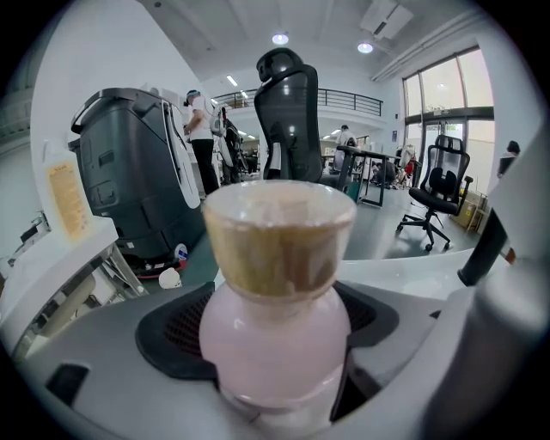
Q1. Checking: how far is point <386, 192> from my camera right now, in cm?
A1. 265.0

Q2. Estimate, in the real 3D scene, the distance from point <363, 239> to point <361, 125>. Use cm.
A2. 650.7

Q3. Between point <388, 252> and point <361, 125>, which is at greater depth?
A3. point <361, 125>

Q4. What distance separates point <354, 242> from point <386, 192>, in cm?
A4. 287.9

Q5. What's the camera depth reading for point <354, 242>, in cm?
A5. 96.8

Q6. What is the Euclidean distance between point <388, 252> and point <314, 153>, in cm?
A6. 94.2

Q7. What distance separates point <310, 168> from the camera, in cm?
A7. 62.8

